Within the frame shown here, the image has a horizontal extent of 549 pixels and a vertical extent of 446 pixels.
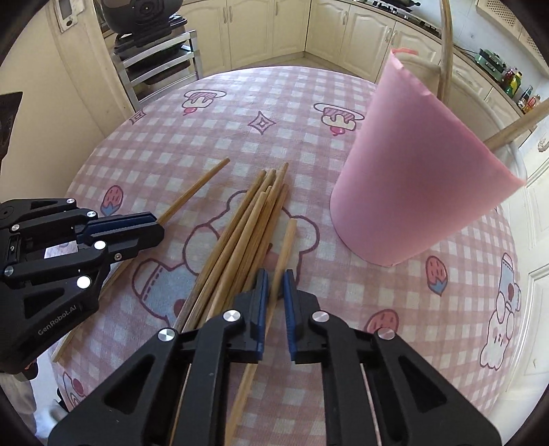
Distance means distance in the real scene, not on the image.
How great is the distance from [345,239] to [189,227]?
0.103 meters

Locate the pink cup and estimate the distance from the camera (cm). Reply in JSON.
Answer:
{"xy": [415, 185], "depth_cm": 6.3}

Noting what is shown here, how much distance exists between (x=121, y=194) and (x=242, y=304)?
0.466 feet

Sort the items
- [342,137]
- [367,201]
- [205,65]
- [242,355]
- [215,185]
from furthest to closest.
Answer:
1. [205,65]
2. [342,137]
3. [215,185]
4. [367,201]
5. [242,355]

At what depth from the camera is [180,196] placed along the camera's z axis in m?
0.137

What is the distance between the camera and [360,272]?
0.419 feet

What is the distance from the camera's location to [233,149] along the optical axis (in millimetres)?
165

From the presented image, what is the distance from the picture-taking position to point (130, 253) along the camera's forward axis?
102mm

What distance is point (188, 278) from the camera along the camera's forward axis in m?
0.123

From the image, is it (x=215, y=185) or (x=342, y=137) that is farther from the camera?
(x=342, y=137)

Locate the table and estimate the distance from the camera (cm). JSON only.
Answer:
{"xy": [172, 144], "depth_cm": 16.8}

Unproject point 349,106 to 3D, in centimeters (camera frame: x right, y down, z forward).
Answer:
(8.3, -13.0, 19.8)

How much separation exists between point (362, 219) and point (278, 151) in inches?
3.71

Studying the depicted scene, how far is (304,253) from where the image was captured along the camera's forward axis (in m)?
0.132

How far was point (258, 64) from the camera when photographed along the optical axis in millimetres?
1430

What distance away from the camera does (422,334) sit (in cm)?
10.8

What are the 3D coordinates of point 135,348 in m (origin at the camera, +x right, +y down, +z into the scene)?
(-0.092, 0.083, 0.100)

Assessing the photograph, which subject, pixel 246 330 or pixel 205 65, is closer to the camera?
pixel 246 330

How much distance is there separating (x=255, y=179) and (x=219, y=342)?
11.6cm
